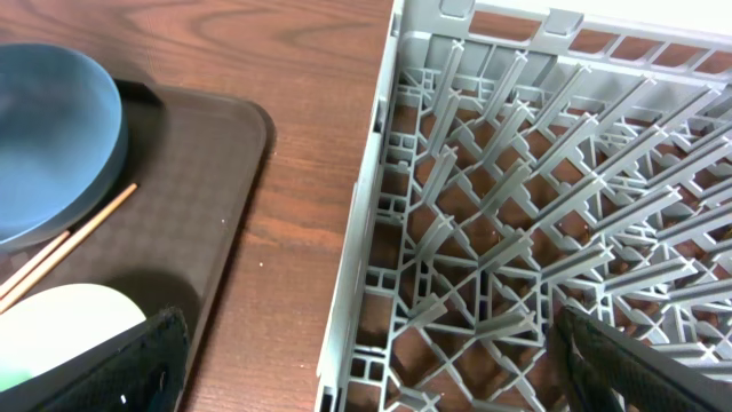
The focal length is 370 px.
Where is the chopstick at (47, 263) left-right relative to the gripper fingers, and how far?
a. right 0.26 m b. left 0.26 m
b

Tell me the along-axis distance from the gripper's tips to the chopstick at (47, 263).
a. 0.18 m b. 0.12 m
a

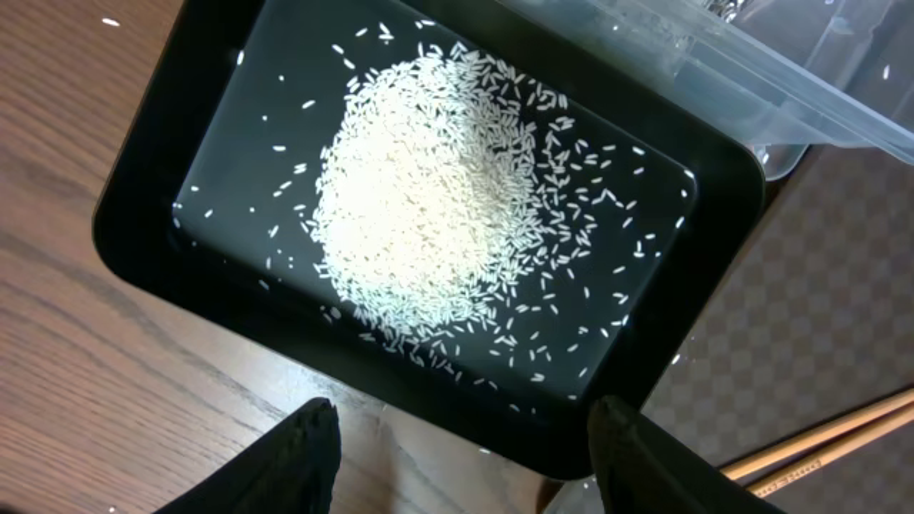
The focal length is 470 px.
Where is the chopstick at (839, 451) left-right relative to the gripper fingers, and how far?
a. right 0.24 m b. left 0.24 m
a

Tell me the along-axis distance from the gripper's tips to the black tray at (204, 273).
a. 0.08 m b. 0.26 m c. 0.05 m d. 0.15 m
d

